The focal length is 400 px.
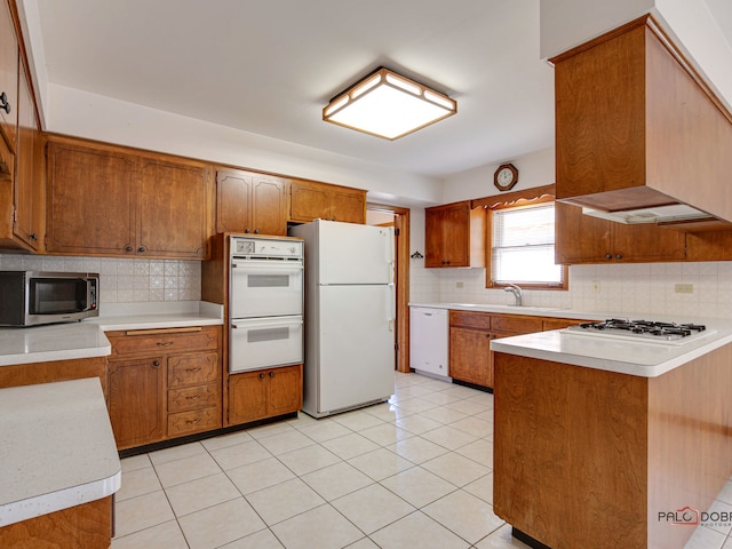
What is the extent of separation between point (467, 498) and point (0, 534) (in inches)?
83.1

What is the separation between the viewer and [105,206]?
286cm

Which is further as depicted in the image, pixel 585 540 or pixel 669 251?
pixel 669 251

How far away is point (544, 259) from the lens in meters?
4.27

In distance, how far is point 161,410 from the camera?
281cm

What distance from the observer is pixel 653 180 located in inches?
60.8

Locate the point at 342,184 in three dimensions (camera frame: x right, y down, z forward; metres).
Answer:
(-0.24, -0.93, 4.08)

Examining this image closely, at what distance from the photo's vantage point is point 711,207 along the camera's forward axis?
84.3 inches

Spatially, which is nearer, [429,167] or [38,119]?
[38,119]

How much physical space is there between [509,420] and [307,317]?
2.14 metres

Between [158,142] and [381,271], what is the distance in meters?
2.16

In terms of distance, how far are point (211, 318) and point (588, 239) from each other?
130 inches

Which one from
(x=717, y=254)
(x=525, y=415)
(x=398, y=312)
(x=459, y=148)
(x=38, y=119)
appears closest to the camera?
(x=525, y=415)

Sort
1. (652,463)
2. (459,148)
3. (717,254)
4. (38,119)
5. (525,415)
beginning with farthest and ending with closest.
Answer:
1. (459,148)
2. (717,254)
3. (38,119)
4. (525,415)
5. (652,463)

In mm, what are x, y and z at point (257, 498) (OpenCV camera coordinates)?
(-598, 1237, 2186)

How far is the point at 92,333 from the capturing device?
207cm

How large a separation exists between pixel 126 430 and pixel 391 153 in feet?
10.8

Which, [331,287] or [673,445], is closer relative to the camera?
[673,445]

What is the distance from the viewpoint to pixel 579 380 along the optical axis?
62.9 inches

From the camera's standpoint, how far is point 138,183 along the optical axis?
2.99 meters

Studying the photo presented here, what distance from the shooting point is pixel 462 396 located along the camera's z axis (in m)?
4.06

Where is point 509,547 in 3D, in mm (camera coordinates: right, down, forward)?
(648, 1231, 1783)

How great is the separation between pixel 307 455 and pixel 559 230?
2.97 meters
